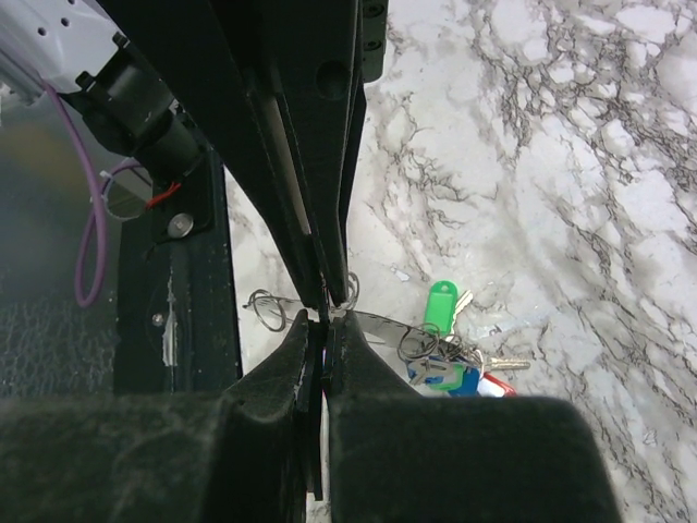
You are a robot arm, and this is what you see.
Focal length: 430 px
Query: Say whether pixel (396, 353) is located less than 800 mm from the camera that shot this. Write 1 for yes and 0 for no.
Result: 1
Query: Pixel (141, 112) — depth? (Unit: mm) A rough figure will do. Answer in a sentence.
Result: Pixel (141, 112) appears at a camera distance of 377 mm.
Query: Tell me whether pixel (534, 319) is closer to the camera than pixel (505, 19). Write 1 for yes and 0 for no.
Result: 1
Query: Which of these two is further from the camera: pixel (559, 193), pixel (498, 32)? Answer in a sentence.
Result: Between pixel (559, 193) and pixel (498, 32), the more distant from the lens is pixel (498, 32).
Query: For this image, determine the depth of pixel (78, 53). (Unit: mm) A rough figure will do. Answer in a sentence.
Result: Pixel (78, 53) is at a depth of 331 mm.
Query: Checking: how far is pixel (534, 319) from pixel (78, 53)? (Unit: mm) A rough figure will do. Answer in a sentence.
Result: Pixel (534, 319) and pixel (78, 53) are 408 mm apart.
